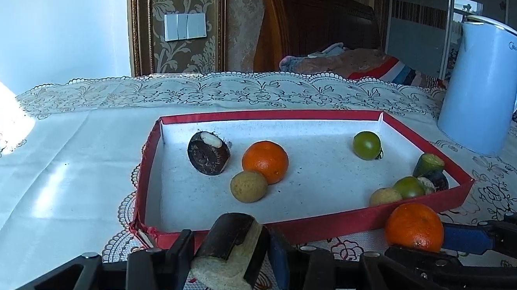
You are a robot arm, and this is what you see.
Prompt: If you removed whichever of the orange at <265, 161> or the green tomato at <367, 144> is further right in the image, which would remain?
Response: The orange

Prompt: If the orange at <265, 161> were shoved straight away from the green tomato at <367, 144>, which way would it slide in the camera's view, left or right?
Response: Left

